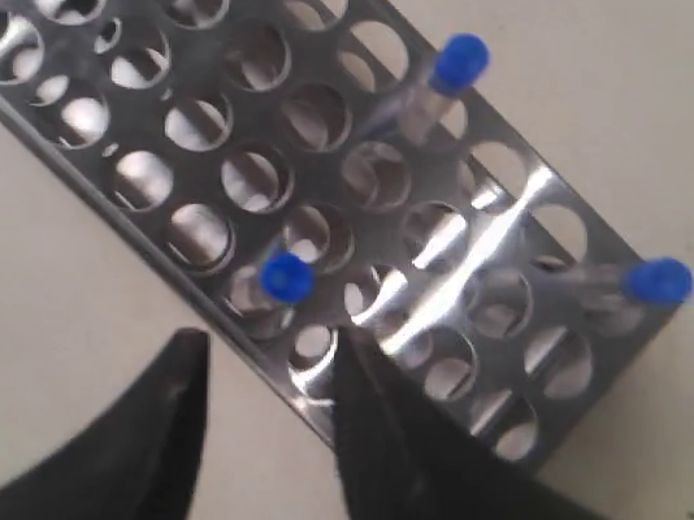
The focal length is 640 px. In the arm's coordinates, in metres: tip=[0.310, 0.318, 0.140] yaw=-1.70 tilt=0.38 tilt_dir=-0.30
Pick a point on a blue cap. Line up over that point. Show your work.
Blue cap: at (287, 277)
Going straight down, the gripper lands at: (253, 314)
Error right in the picture: about 0.006 m
Error up in the picture: about 0.014 m
Picture right, in the arm's axes = (cos(yaw), sin(yaw)) = (cos(-1.70), sin(-1.70)) = (-0.129, -0.992)
Picture up, in the arm's axes = (-sin(yaw), cos(yaw)) = (0.992, -0.129)
Move = error right * picture right + error up * picture up = 0.006 * (-0.129, -0.992) + 0.014 * (0.992, -0.129) = (0.013, -0.008) m
Target = tip + move = (0.310, 0.318) + (0.013, -0.008) = (0.323, 0.310) m
Length of the move = sqrt(0.013^2 + (-0.008)^2) = 0.015 m
Lined up already (within 0.02 m)? 0.015 < 0.02, so yes
